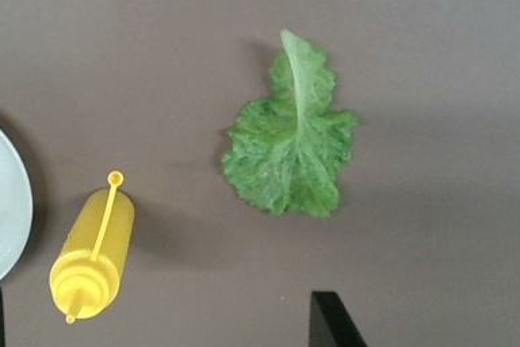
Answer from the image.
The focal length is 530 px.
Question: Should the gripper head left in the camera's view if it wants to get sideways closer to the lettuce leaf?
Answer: no

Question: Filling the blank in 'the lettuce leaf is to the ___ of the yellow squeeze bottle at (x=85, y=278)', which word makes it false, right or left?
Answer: left

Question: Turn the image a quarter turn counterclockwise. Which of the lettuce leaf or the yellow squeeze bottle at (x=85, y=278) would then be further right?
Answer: the yellow squeeze bottle

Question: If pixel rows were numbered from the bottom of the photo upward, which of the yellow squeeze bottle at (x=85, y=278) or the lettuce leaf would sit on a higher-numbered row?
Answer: the lettuce leaf

